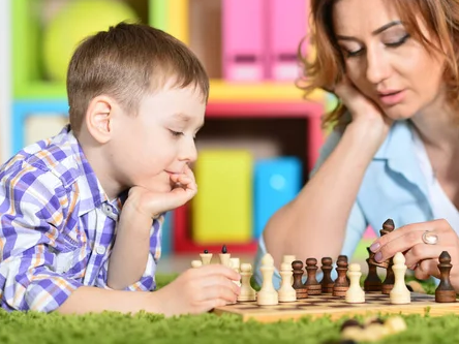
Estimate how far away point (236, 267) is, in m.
2.005
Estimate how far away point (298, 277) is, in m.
1.975
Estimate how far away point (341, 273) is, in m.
2.003
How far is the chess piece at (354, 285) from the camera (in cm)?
193.0
